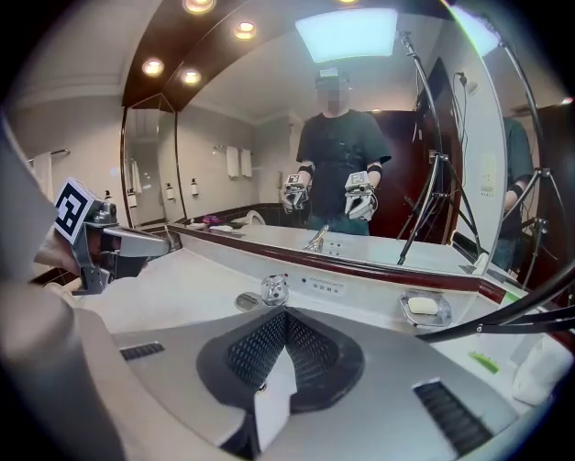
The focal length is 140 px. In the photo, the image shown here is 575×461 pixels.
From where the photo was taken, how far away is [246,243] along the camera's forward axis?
1.386 ft

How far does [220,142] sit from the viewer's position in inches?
56.61

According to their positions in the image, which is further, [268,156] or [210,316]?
[268,156]

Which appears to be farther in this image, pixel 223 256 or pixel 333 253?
pixel 333 253

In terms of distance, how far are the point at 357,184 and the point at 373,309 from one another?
41.7 cm

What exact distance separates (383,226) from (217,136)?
210.2 cm

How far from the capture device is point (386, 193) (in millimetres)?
1120

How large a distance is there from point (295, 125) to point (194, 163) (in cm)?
138.3

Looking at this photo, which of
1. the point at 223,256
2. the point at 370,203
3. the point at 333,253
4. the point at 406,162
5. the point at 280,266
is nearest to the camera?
the point at 280,266

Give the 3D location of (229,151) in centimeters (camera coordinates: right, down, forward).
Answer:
(-71.0, -97.3, 151.6)

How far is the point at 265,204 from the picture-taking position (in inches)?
83.19

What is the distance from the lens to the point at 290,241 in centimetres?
80.4

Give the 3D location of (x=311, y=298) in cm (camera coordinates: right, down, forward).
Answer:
(6.4, 18.2, 34.1)

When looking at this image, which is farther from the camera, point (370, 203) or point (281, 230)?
point (281, 230)

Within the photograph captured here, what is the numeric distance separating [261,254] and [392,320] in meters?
0.377

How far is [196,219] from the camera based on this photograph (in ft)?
4.417

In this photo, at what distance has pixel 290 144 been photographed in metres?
1.717

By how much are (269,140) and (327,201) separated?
158.0cm

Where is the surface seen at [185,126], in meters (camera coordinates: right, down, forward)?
(-1.057, -1.096, 1.059)

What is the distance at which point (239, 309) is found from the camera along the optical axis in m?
0.320

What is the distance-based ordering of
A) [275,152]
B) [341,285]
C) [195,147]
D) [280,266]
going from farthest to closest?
[275,152]
[195,147]
[280,266]
[341,285]

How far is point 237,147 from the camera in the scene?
1638 mm

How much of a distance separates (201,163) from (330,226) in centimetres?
146.5
